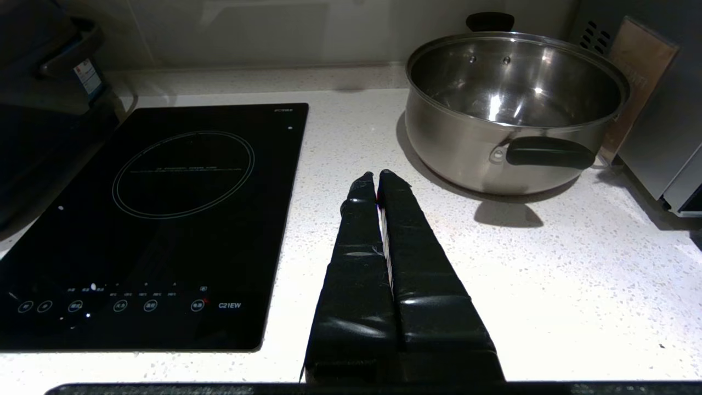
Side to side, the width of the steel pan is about 19.1 cm.
